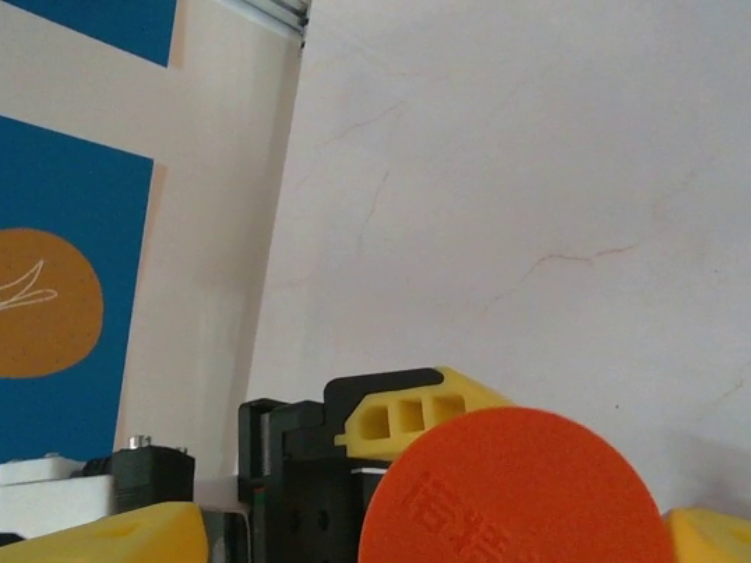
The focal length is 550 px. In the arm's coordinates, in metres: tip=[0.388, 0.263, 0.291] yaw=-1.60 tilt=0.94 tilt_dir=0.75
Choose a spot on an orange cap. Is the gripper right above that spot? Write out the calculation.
Orange cap: pixel (515, 551)
Spot straight below the gripper: (432, 531)
Error right in the image ≈ 0.019 m
Error up in the image ≈ 0.001 m
Image right, in the arm's axes = (cos(yaw), sin(yaw)) = (cos(-1.60), sin(-1.60)) = (-0.029, -1.000)
Image up, in the arm's axes = (-sin(yaw), cos(yaw)) = (1.000, -0.029)
Move = error right × image right + error up × image up = 0.019 × (-0.029, -1.000) + 0.001 × (1.000, -0.029) = (0.000, -0.019) m
New position = tip + move = (0.388, 0.263) + (0.000, -0.019) = (0.388, 0.244) m
Distance to move = √(0.000² + (-0.019)²) = 0.019 m
Lined up (within 0.02 m)? 0.019 < 0.02, so yes
